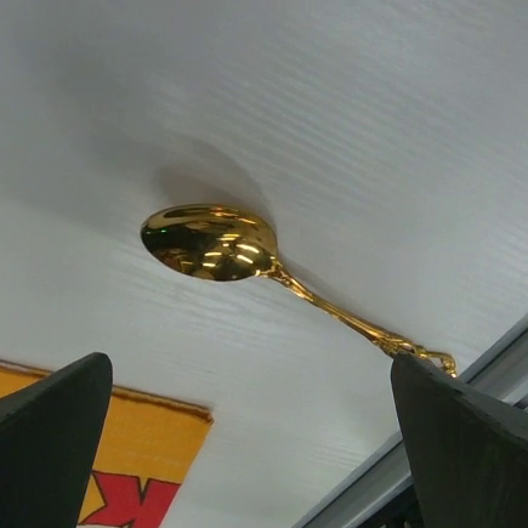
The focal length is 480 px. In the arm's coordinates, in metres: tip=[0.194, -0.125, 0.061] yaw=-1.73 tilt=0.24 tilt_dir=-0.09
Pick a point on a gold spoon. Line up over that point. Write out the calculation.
Gold spoon: at (206, 242)
Spot straight below the gripper: (253, 272)
Error right in the image ≈ -0.015 m
Error up in the image ≈ 0.025 m
Image right, in the arm's axes = (cos(yaw), sin(yaw)) = (cos(-1.73), sin(-1.73)) = (-0.159, -0.987)
Image up, in the arm's axes = (-sin(yaw), cos(yaw)) = (0.987, -0.159)
Move = error right · image right + error up · image up = -0.015 · (-0.159, -0.987) + 0.025 · (0.987, -0.159) = (0.027, 0.011) m
New position = tip + move = (0.194, -0.125) + (0.027, 0.011) = (0.221, -0.114) m
Distance to move = √(0.027² + 0.011²) = 0.029 m
Lined up to begin with (within 0.02 m)? 0.029 ≥ 0.02, so no
